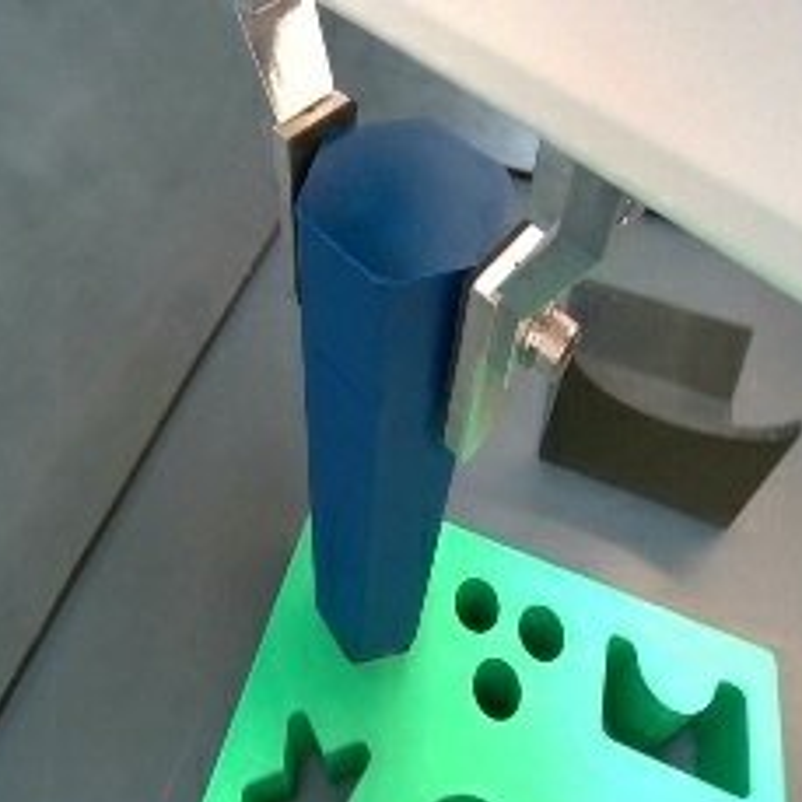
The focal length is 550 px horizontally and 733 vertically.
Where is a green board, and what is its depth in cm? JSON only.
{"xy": [541, 709], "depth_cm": 24.8}
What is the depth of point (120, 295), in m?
0.353
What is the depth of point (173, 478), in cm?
37.0
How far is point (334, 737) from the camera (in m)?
0.245
